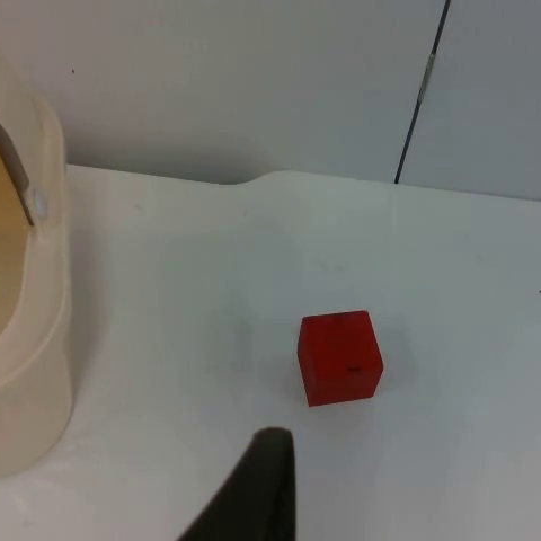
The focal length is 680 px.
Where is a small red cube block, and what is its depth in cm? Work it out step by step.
Pixel: (338, 349)
Endpoints: (333, 315), (346, 400)
Size in the image = sqrt((346 - 333)**2 + (400 - 315)**2) = 86 px
Actual size ~ 6.5 cm
Depth = focal length * actual size / size in the image = 680 * 6.5 / 86 = 51.4 cm
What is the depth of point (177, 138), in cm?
62.6
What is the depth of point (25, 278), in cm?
38.2
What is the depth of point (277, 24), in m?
0.52
